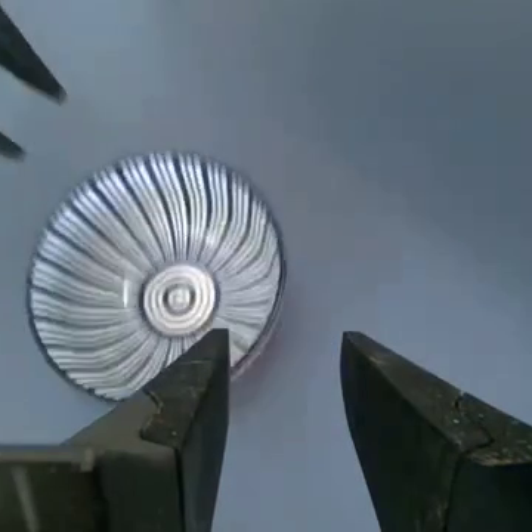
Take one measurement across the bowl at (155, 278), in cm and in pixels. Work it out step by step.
Real size ≈ 12.4 cm
Opposite edges: (28, 297), (281, 247)
Size in the image = √((281 - 28)² + (297 - 247)²) = 258 px
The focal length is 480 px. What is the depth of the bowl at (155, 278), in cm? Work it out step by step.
Depth = focal length · real size / size in the image = 480 · 12.4 / 258 = 23.1 cm
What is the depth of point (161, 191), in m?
0.244
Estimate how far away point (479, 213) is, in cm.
24.6
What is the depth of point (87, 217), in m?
0.244
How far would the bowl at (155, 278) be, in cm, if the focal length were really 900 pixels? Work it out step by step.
Depth = focal length · real size / size in the image = 900 · 12.4 / 258 = 43.3 cm
